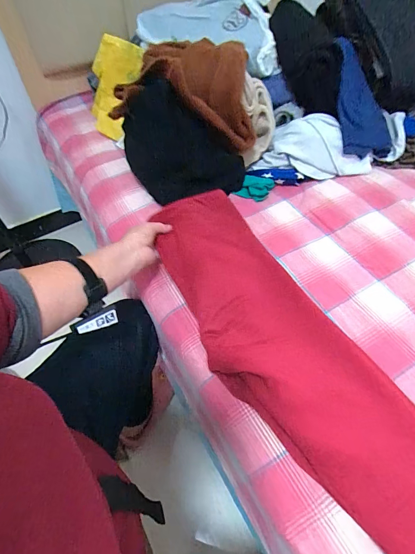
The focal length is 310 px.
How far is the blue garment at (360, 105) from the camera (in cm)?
72.5
